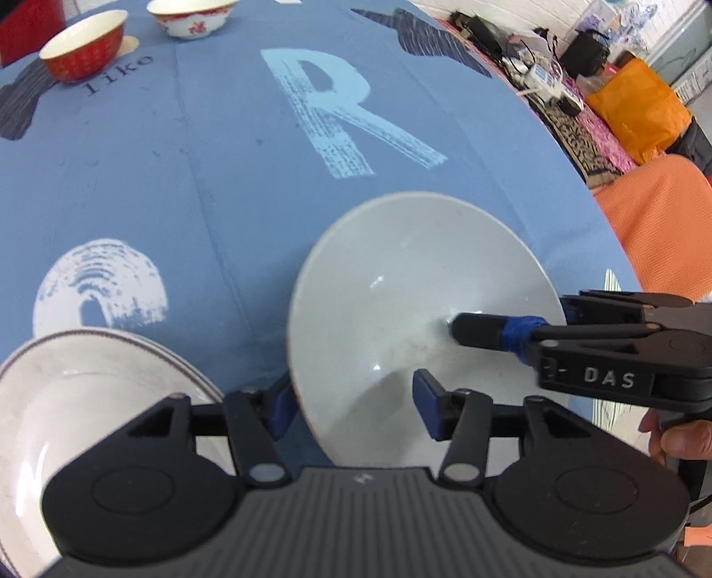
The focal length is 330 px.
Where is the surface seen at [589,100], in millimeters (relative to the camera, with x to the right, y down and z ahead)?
(770, -675, 806)

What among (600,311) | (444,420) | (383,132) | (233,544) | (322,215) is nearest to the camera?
(233,544)

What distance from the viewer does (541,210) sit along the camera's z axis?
0.298 m

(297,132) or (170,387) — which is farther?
(297,132)

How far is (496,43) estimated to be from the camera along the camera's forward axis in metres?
0.604

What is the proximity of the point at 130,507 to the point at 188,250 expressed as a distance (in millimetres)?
165

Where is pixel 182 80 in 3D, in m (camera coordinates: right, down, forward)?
(-0.171, -0.199, 0.223)

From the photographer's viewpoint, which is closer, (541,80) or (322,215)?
(322,215)

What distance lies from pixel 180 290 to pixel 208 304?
19mm

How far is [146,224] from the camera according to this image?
0.567ft

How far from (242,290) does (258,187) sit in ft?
0.243

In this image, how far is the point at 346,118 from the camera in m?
0.257

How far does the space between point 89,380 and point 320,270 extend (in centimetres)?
13.5

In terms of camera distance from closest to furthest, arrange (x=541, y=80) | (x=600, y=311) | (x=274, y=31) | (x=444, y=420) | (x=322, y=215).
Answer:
(x=444, y=420)
(x=600, y=311)
(x=322, y=215)
(x=274, y=31)
(x=541, y=80)

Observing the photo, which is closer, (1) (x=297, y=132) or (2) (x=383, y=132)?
(1) (x=297, y=132)

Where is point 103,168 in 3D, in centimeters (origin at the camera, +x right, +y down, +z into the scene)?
(-19.5, -9.4, 17.3)

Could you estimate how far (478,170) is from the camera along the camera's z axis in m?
0.286

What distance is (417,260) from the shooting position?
0.161 meters

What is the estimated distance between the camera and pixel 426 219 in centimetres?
15.5

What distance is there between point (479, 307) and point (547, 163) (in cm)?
28.8

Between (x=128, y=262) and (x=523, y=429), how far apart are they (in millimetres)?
212

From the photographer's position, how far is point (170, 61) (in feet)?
0.749

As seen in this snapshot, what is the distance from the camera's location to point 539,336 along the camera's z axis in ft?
0.408
